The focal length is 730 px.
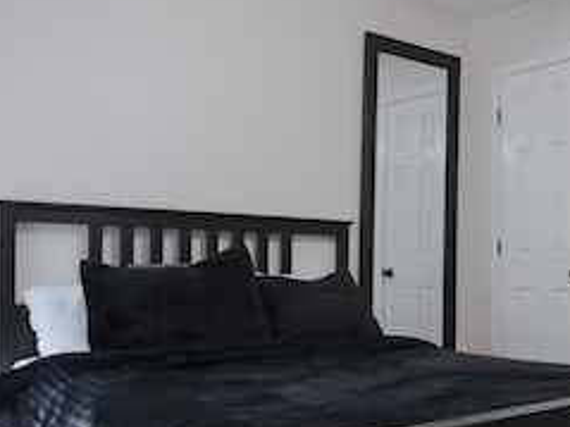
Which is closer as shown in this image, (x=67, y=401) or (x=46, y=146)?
(x=67, y=401)

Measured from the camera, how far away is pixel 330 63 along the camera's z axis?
393 cm

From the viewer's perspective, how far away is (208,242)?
345 cm

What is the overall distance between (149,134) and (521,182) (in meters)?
2.03

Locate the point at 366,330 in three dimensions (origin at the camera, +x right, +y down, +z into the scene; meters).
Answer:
(0.36, 0.51, 3.11)

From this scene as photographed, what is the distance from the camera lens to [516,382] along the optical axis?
195 cm

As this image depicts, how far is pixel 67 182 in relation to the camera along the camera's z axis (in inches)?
126

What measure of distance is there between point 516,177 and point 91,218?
7.53 feet

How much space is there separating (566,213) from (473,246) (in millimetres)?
701

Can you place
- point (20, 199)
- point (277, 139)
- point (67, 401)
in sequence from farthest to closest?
point (277, 139) → point (20, 199) → point (67, 401)

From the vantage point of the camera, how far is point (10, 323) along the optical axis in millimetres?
2958

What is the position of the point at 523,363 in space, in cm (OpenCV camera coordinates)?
(83, 52, 238)

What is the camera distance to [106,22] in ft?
11.0

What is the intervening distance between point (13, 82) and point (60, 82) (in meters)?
0.18

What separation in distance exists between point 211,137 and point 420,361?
158 centimetres

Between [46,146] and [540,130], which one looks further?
[540,130]

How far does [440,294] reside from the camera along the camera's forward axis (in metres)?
4.20

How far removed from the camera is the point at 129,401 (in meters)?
1.87

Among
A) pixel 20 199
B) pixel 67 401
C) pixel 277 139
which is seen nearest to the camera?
pixel 67 401

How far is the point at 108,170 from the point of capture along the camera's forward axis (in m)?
3.29

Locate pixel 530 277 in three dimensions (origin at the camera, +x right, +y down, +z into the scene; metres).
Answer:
(1.39, 0.36, 3.89)

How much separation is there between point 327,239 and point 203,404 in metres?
2.16

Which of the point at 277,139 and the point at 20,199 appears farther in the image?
the point at 277,139
